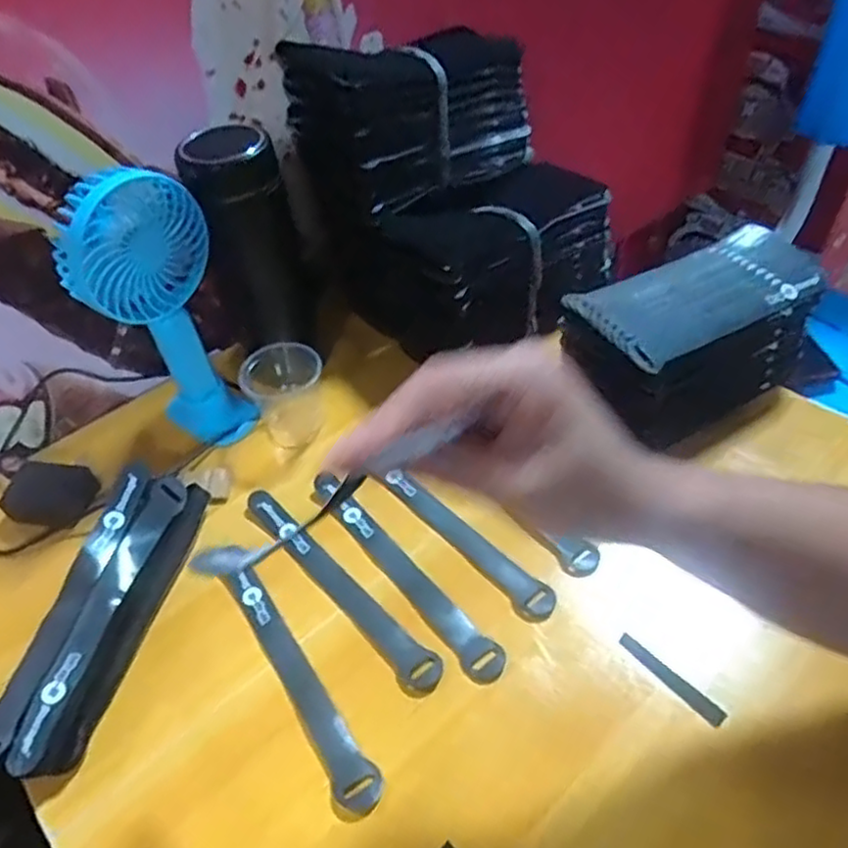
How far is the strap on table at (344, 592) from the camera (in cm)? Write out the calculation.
Edge pixels: (247, 499), (435, 687)
Real size ≈ 18.0 cm
Size in pixels = √((435 − 247)² + (687 − 499)²) = 266 px
Focal length ≈ 690 px
Distance = focal length × real size / size in pixels = 690 × 18.0 / 266 = 46.7 cm
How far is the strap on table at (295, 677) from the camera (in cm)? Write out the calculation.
Edge pixels: (247, 570), (368, 814)
Real size ≈ 16.8 cm
Size in pixels = √((368 − 247)² + (814 − 570)²) = 272 px
Distance = focal length × real size / size in pixels = 690 × 16.8 / 272 = 42.6 cm
